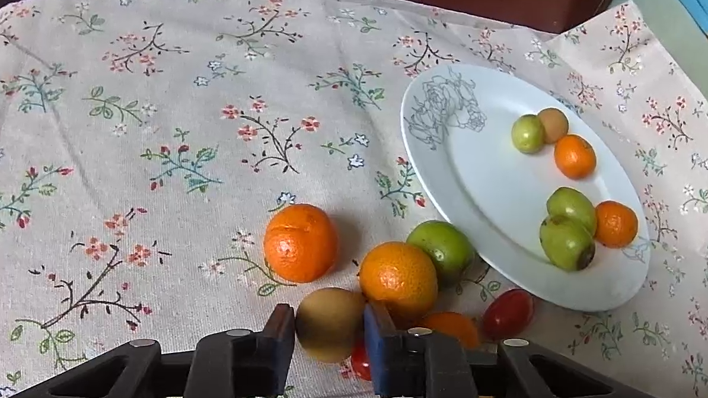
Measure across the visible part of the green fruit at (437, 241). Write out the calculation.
True size ~ 3.0 cm
Edge pixels: (421, 223), (464, 272)
Size in pixels = sqrt((464 - 421)**2 + (272 - 223)**2) = 65 px
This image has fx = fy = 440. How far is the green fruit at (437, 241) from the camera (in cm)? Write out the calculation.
Depth = focal length * true size / size in pixels = 440 * 3.0 / 65 = 20.3 cm
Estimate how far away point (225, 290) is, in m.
0.181
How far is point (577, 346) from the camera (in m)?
0.209
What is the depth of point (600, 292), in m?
0.221
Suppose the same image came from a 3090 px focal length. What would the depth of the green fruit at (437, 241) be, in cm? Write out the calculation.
Depth = focal length * true size / size in pixels = 3090 * 3.0 / 65 = 142.6 cm
